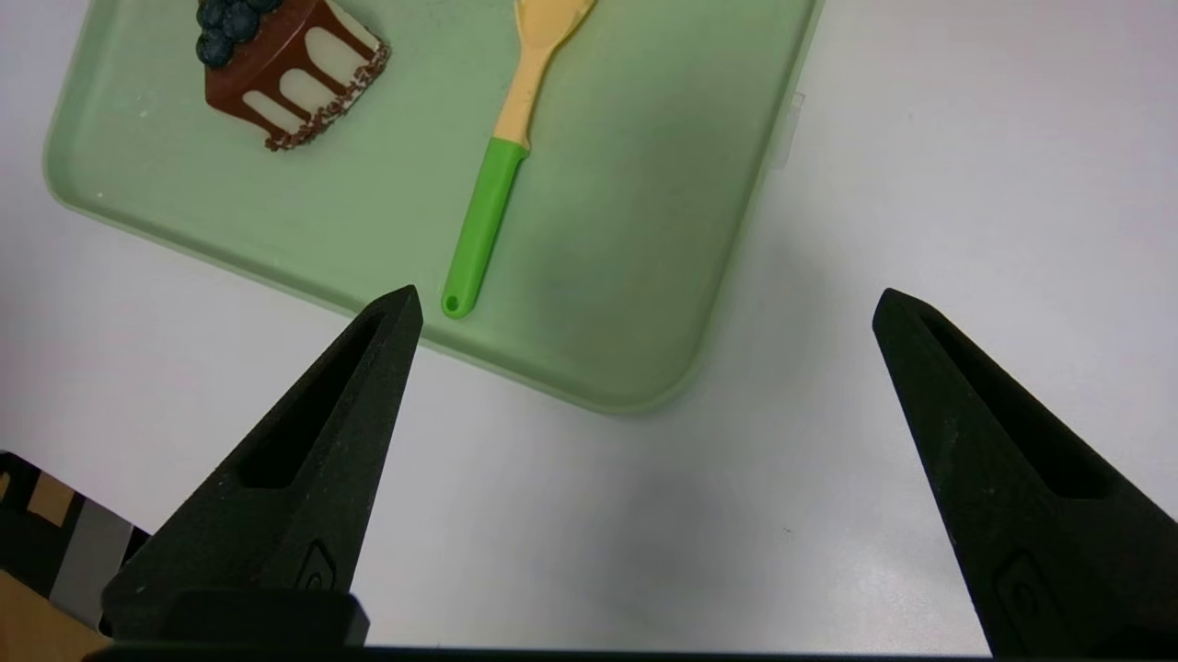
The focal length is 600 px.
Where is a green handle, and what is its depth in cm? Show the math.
Location: (504, 154)
Opposite edges: (449, 315), (510, 141)
Apparent size = sqrt((510 - 449)^2 + (315 - 141)^2) = 184 px
Real size: about 7.7 cm
Distance = focal length * real size / apparent size = 600 * 7.7 / 184 = 25.1 cm
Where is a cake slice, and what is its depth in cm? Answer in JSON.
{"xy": [292, 56], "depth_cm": 25.0}
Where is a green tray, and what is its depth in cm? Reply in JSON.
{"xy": [329, 219], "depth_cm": 28.4}
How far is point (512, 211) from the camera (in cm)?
25.7
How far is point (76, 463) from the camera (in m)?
0.32
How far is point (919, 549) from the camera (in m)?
0.20
